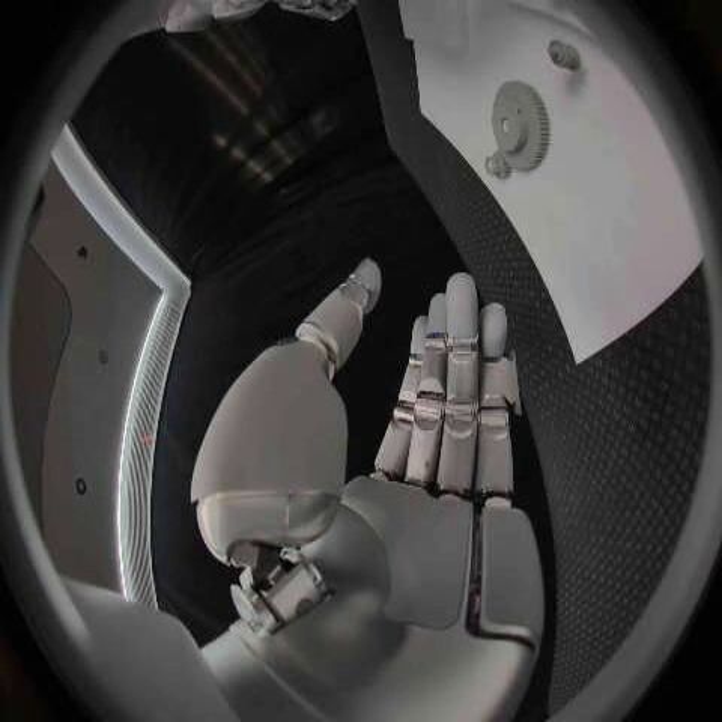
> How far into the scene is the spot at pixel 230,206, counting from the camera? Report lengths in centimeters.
111.3 centimeters
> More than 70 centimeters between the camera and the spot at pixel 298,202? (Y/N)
Y
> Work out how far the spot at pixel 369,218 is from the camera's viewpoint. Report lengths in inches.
36.1 inches
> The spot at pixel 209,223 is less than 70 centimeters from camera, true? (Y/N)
N
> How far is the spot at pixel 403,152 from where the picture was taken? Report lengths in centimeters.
41.5 centimeters
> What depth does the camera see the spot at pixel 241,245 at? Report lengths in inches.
49.8 inches
